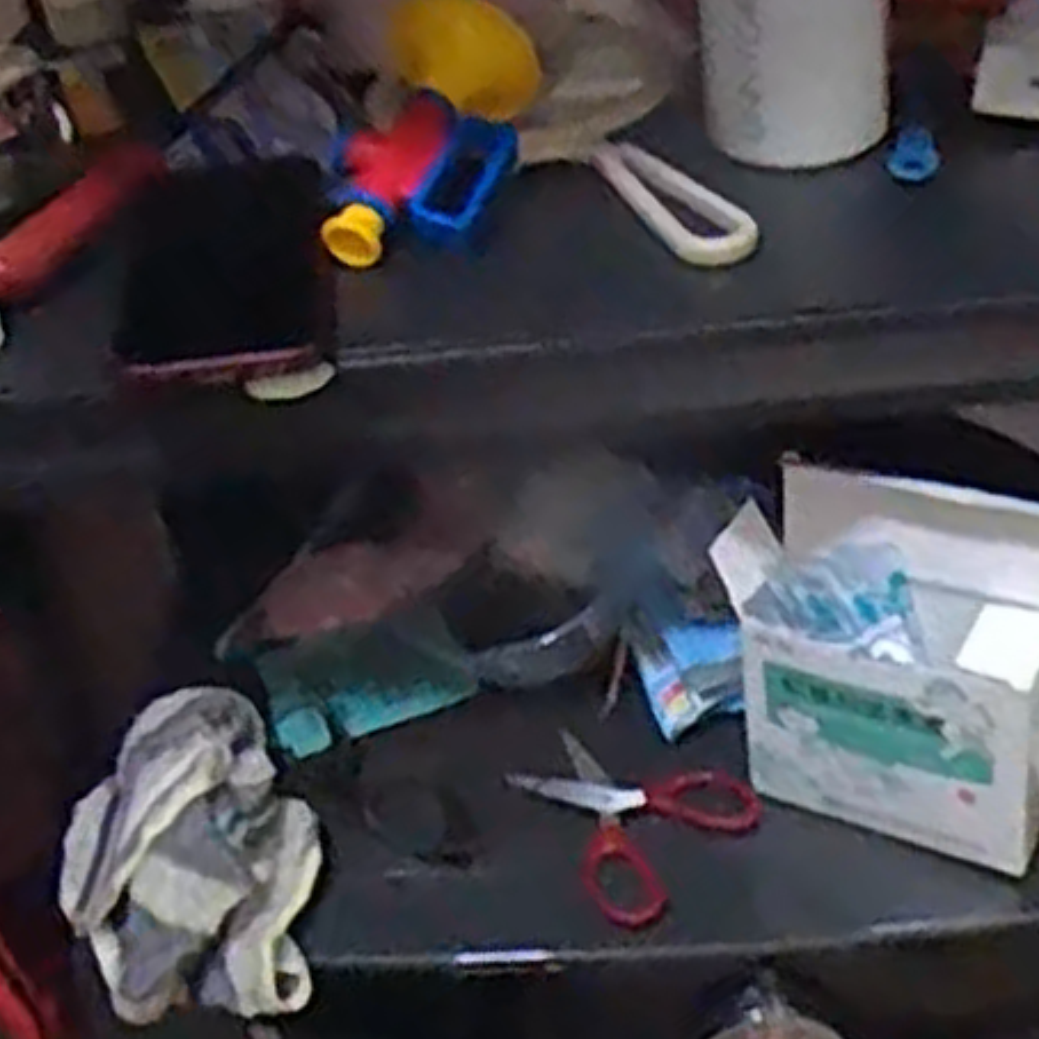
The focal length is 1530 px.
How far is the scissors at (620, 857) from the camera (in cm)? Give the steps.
Edges: (511, 774), (649, 929)
True span across the view ≈ 9.1 cm
Span in pixels = √((649 − 511)² + (929 − 774)²) = 208 px
Distance = focal length × true span ÷ span in pixels = 1530 × 9.1 ÷ 208 = 66.9 cm
